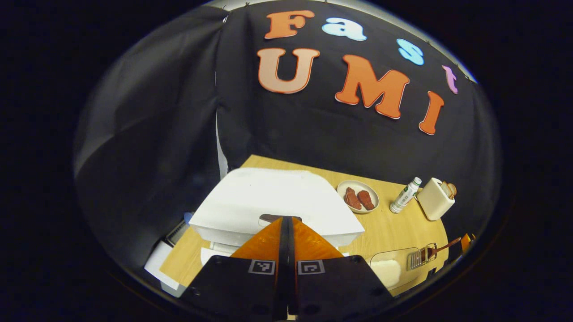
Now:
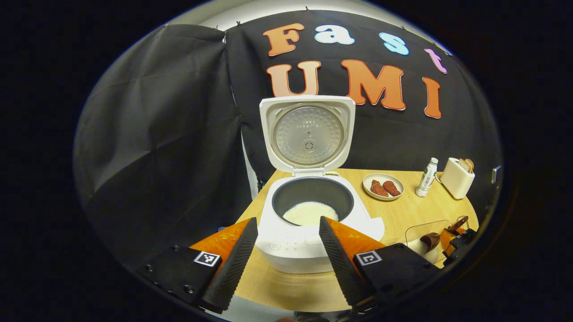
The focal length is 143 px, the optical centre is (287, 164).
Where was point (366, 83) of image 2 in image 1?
[365, 84]
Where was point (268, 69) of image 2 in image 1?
[259, 52]
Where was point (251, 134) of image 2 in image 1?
[227, 118]
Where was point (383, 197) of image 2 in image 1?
[355, 209]
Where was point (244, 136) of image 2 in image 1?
[219, 119]
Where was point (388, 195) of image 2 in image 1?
[361, 207]
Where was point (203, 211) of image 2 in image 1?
[168, 198]
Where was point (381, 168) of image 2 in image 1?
[358, 174]
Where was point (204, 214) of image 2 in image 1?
[169, 201]
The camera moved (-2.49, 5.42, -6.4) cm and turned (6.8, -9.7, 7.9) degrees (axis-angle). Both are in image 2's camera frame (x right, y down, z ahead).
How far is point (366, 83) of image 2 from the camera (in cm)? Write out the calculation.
Match in image 1: (365, 84)
Lens distortion: too large to triangulate
Estimated depth ≈ 52.2 cm
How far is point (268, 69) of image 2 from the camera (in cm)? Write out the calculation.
Match in image 1: (259, 52)
Lens distortion: too large to triangulate
Estimated depth ≈ 70.0 cm
